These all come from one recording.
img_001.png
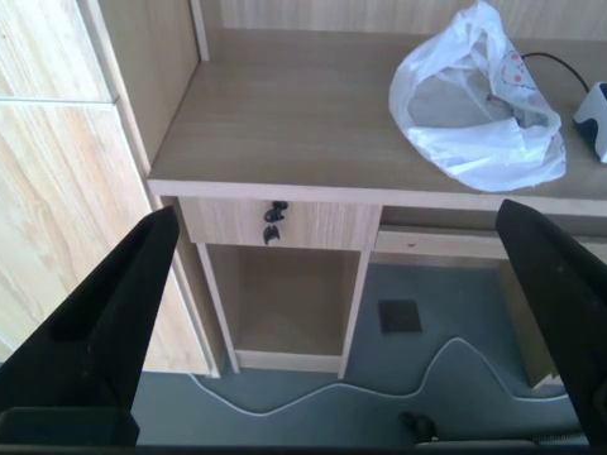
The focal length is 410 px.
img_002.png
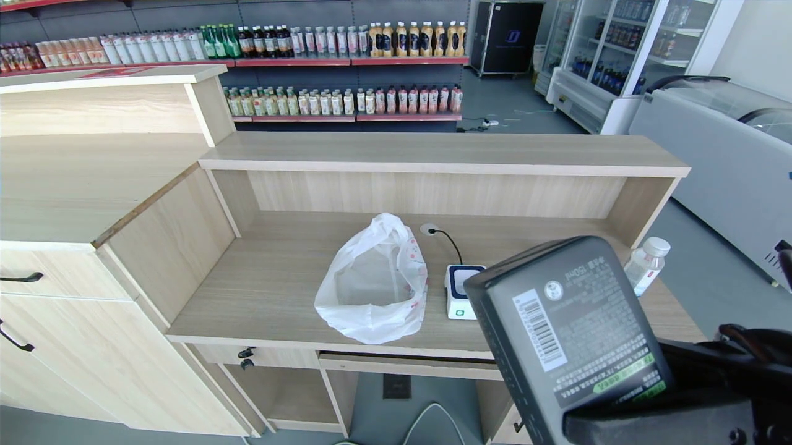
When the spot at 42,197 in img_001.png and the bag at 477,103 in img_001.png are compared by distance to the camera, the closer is the spot at 42,197 in img_001.png.
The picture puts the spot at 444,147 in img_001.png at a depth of 50 centimeters.
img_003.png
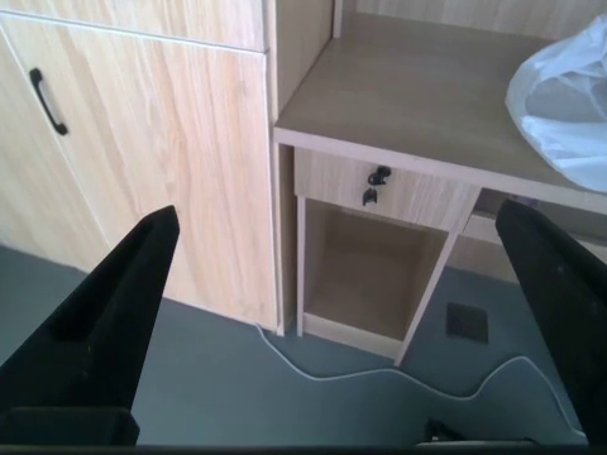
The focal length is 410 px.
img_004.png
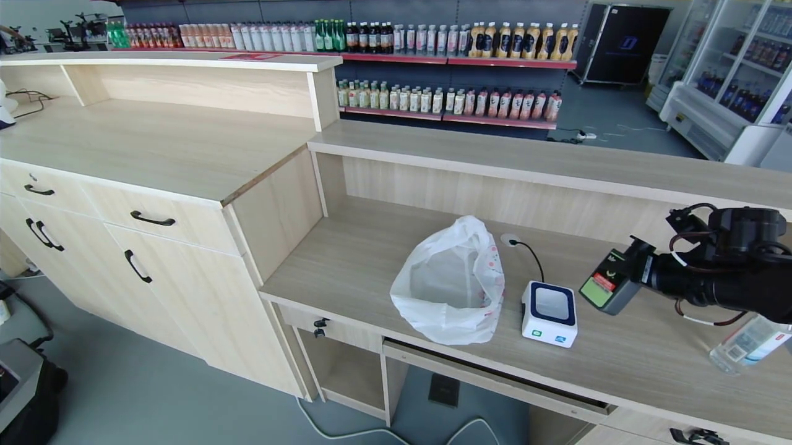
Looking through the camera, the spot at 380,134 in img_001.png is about 60 centimeters away.
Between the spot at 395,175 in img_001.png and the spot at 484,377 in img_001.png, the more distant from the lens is the spot at 484,377 in img_001.png.
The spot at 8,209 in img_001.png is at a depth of 57 centimeters.
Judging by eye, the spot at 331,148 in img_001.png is 58 centimeters from the camera.
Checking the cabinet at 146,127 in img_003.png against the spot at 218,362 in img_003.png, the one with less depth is the cabinet at 146,127 in img_003.png.
